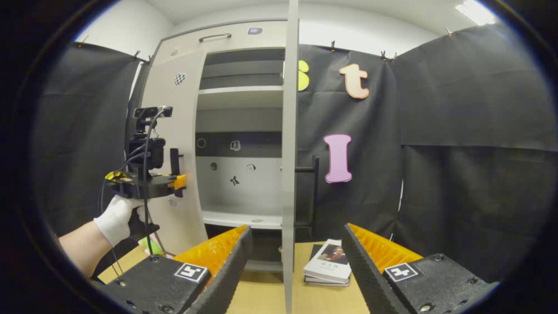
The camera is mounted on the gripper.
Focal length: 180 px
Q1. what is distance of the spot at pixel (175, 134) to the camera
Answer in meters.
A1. 0.472 m.

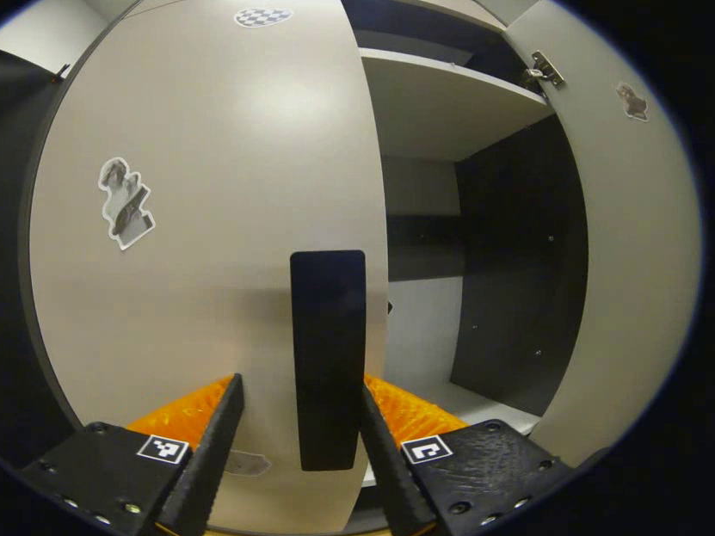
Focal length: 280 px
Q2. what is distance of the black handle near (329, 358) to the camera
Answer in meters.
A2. 0.117 m.

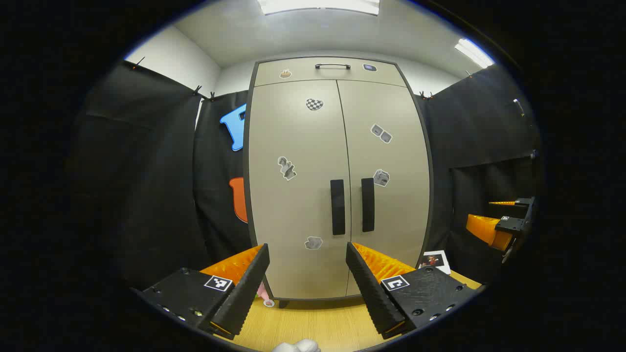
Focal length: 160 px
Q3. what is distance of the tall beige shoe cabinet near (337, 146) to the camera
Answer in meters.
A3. 0.373 m.

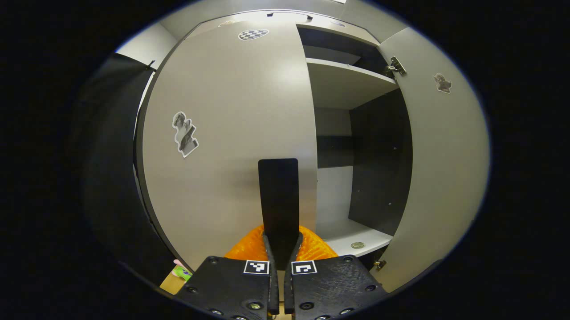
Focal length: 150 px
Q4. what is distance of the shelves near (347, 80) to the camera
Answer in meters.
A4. 0.214 m.

